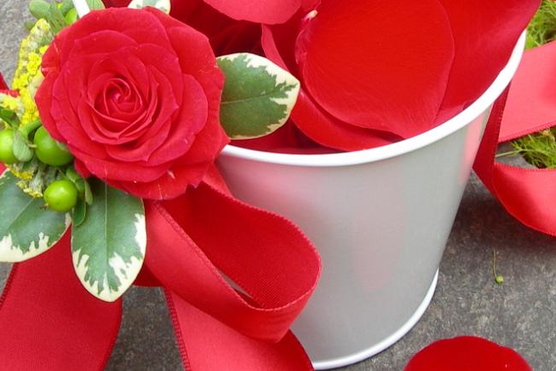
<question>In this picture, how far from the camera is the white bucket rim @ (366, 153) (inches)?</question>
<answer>15.4 inches</answer>
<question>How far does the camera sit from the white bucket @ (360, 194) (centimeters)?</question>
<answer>40.6 centimeters</answer>
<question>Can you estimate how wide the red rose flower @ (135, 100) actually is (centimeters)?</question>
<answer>4.7 centimeters</answer>
